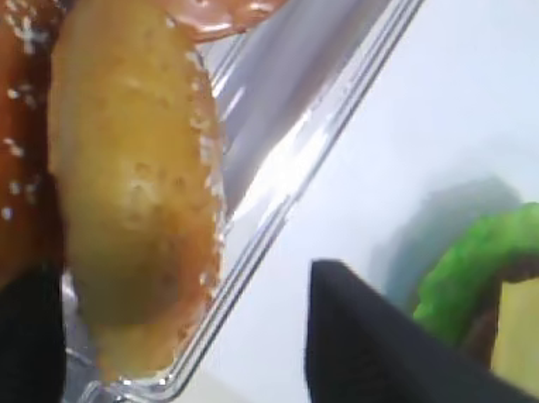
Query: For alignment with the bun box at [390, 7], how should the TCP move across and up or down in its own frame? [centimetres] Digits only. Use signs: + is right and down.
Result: [7.2, -3.8]
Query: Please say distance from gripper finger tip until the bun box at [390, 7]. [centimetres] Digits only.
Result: 16.1
